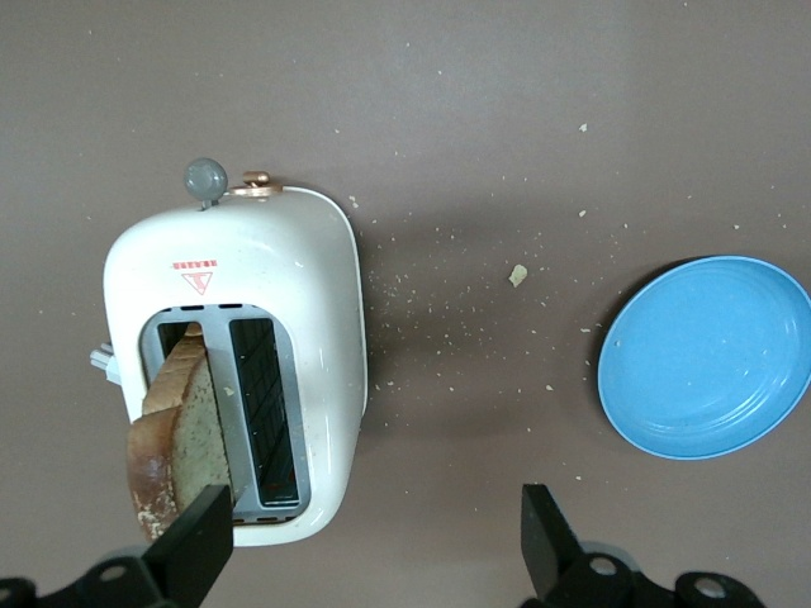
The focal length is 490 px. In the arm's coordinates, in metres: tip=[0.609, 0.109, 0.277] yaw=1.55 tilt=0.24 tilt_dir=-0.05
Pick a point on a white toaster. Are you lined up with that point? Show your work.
White toaster: at (255, 318)
Spot straight below the gripper: (399, 277)
Offset right in the picture ≈ -0.086 m
Offset up in the picture ≈ 0.010 m (measured parallel to the ground, though from here the point appears below the landing spot)
Picture right, in the arm's axes = (cos(yaw), sin(yaw)) = (cos(1.55), sin(1.55)) = (0.021, 1.000)
Picture up, in the arm's axes = (-sin(yaw), cos(yaw)) = (-1.000, 0.021)
Move = offset right × picture right + offset up × picture up = -0.086 × (0.021, 1.000) + 0.010 × (-1.000, 0.021) = (-0.012, -0.086) m
Goal = tip + move = (0.609, 0.109) + (-0.012, -0.086) = (0.597, 0.023) m
Distance to move = √((-0.012)² + (-0.086)²) = 0.087 m
Lined up (within 0.02 m)? 0.087 ≥ 0.02, so no
